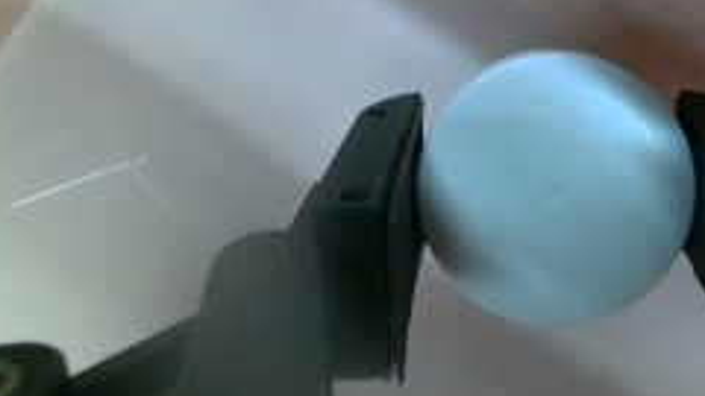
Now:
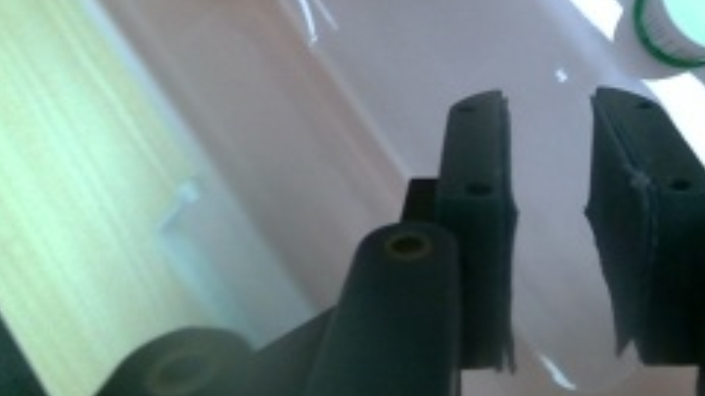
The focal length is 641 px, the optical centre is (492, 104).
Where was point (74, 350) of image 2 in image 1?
out of view
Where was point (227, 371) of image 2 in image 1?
on the gripper
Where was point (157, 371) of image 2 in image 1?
on the gripper
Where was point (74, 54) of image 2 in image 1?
out of view
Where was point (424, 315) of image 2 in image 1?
on the gripper
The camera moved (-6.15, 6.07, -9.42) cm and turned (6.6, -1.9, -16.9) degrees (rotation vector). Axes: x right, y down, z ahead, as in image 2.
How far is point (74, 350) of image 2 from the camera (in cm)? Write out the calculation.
Same point in image 1: out of view, so can't triangulate
Depth ≈ 24.6 cm
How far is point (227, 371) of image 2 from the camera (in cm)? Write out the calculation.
Same point in image 1: it moves with the camera, so can't triangulate
Depth ≈ 5.8 cm
